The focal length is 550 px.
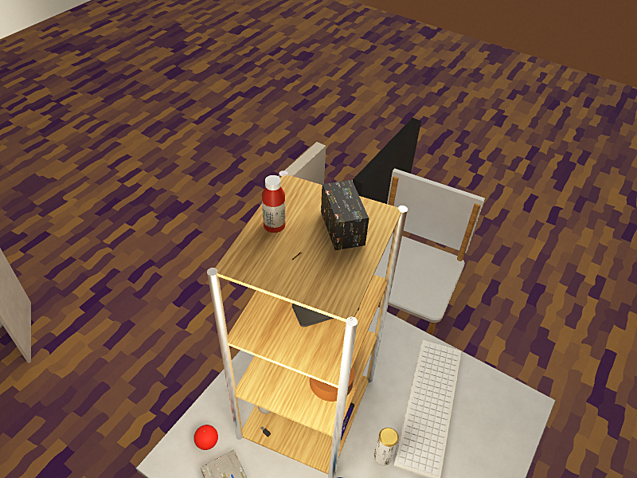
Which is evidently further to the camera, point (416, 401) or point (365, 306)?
point (416, 401)

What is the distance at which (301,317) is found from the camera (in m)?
1.276

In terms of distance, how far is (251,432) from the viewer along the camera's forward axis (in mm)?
1589

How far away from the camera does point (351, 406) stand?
1637 millimetres

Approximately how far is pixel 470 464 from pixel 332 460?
0.419m

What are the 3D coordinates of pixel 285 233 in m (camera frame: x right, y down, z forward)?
(-0.068, -0.011, 1.136)

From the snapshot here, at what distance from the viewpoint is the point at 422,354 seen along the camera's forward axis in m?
1.778

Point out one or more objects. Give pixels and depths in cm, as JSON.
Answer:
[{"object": "box", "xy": [344, 215], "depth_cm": 106.6}, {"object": "can", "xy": [386, 446], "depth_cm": 145.1}, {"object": "keyboard", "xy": [428, 411], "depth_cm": 164.6}, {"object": "bottle", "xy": [273, 205], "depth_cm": 108.1}]

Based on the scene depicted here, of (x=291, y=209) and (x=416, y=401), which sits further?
(x=416, y=401)

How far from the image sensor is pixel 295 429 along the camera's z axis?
159.9 centimetres

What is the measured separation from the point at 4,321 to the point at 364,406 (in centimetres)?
173.7

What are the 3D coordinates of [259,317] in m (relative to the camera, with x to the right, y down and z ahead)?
(-0.138, 0.182, 1.282)

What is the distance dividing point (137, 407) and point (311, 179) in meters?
1.399

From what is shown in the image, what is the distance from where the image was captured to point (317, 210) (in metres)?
1.187

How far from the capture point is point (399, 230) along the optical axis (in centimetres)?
123.3

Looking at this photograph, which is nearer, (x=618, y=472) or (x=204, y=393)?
(x=204, y=393)

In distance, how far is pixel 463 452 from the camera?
1.579 meters

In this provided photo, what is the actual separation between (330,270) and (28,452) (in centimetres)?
205.4
